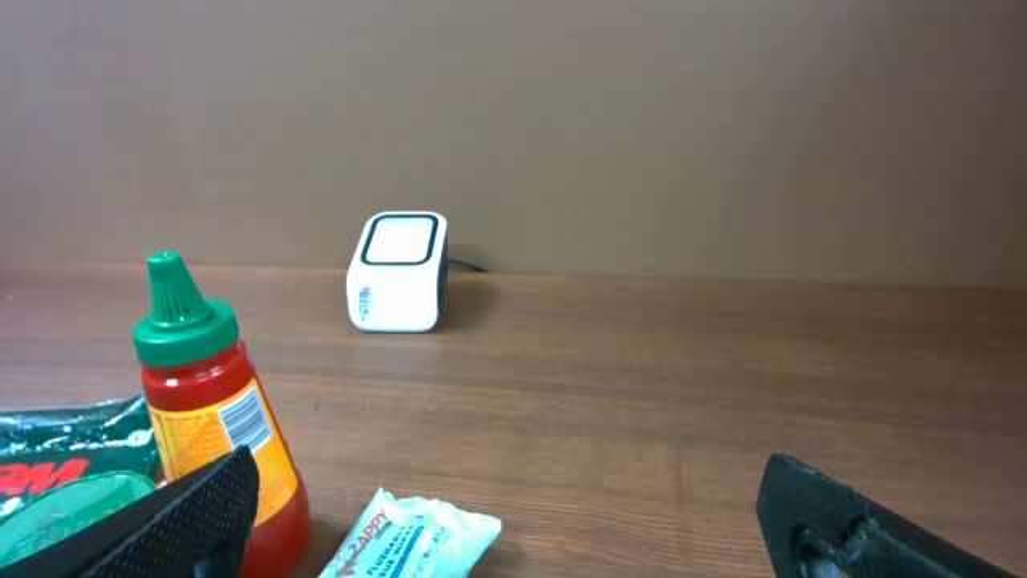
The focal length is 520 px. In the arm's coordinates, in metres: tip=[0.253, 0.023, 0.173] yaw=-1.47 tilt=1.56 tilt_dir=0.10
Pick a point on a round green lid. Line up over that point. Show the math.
Round green lid: pixel (186, 329)
Where the gripper would land: below the picture
Gap right in the picture ≈ -0.138 m
Gap up in the picture ≈ 0.118 m
Picture right, in the arm's axes = (cos(yaw), sin(yaw)) = (cos(-1.47), sin(-1.47)) = (0.101, -0.995)
Picture up, in the arm's axes = (-sin(yaw), cos(yaw)) = (0.995, 0.101)
Move = gap right · picture right + gap up · picture up = -0.138 · (0.101, -0.995) + 0.118 · (0.995, 0.101) = (0.103, 0.149) m
Target = tip + move = (0.253, 0.023) + (0.103, 0.149) = (0.356, 0.172) m
Distance to move = √(0.103² + 0.149²) = 0.181 m
Lined up before moving (within 0.02 m)? 0.181 ≥ 0.02, so no
